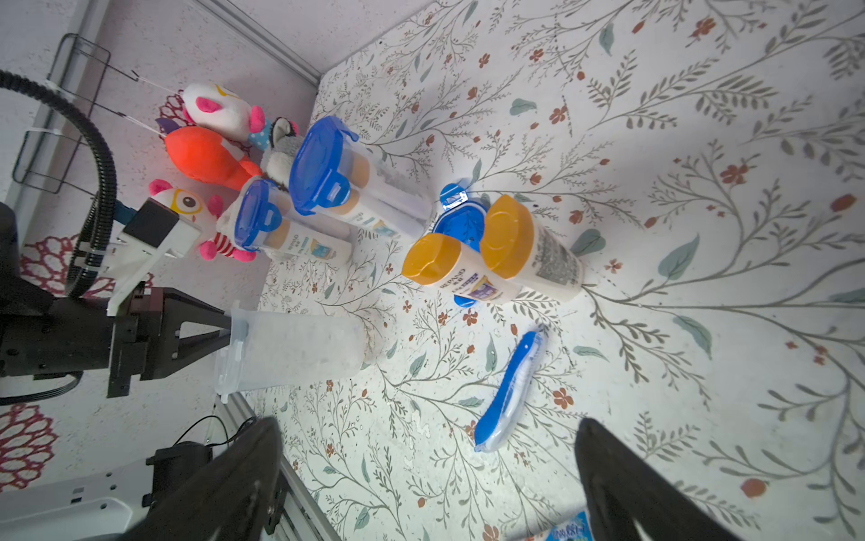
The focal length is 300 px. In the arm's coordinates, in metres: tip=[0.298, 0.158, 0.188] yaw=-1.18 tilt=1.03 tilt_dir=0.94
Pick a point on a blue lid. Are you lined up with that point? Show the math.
Blue lid: at (320, 186)
Where the gripper would land if it went straight down: (593, 409)
Offset right in the picture ≈ -0.155 m
Offset up in the picture ≈ 0.169 m
Picture right, in the arm's axes = (cos(yaw), sin(yaw)) = (cos(-1.18), sin(-1.18)) = (0.381, -0.925)
Picture up, in the arm's axes = (-sin(yaw), cos(yaw)) = (0.925, 0.381)
Move = offset right · picture right + offset up · picture up = -0.155 · (0.381, -0.925) + 0.169 · (0.925, 0.381) = (0.097, 0.208) m
Goal = tip + move = (0.298, 0.158) + (0.097, 0.208) = (0.395, 0.366) m
Distance to move = √(0.097² + 0.208²) = 0.230 m
Lined up (within 0.02 m)? 0.230 ≥ 0.02, so no
